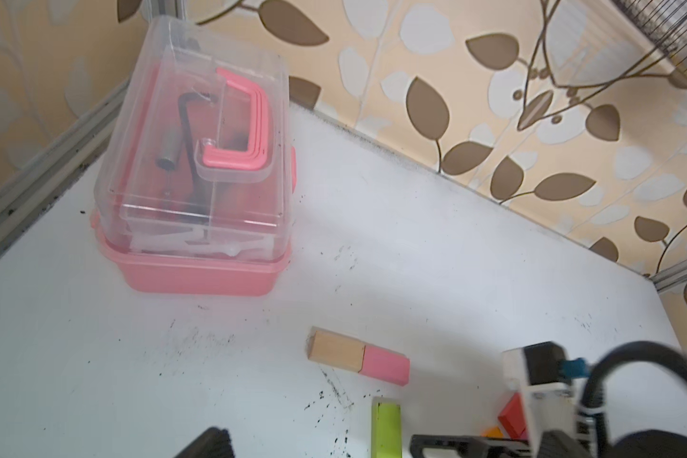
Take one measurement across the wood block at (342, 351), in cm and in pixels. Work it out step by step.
Actual size ~ 6.0 cm
Edge pixels: (311, 343), (363, 357)
Apparent size = sqrt((363 - 311)**2 + (357 - 343)**2) = 54 px
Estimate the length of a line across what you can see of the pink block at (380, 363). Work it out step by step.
Actual size ~ 5.8 cm
Edge pixels: (363, 358), (409, 371)
Apparent size = sqrt((409 - 363)**2 + (371 - 358)**2) = 48 px
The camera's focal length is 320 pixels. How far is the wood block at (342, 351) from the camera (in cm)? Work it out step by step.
Depth = focal length * actual size / apparent size = 320 * 6.0 / 54 = 35.6 cm
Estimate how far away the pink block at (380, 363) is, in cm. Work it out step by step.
Depth = focal length * actual size / apparent size = 320 * 5.8 / 48 = 38.7 cm
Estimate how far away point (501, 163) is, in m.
0.641
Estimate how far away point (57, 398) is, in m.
0.255
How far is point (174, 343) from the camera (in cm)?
30.7
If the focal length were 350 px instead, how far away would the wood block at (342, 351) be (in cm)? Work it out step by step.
Depth = focal length * actual size / apparent size = 350 * 6.0 / 54 = 38.9 cm
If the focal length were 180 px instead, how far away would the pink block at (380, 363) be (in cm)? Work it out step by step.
Depth = focal length * actual size / apparent size = 180 * 5.8 / 48 = 21.8 cm
